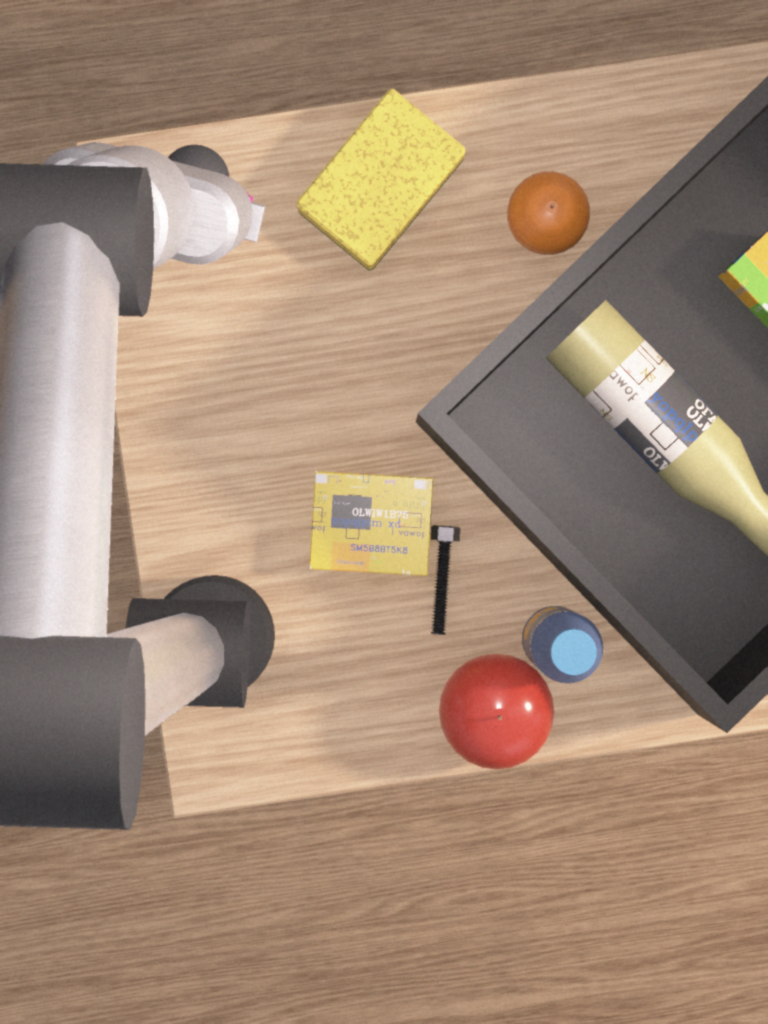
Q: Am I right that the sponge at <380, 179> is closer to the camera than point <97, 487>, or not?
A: no
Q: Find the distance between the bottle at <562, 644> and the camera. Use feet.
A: 4.1 ft
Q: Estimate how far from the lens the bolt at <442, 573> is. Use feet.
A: 4.5 ft
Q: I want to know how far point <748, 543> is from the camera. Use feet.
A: 4.6 ft
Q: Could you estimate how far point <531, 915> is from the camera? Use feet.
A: 6.8 ft
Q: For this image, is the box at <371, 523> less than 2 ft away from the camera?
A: no
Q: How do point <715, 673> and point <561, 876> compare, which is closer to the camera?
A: point <715, 673>
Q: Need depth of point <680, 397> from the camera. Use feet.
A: 4.4 ft
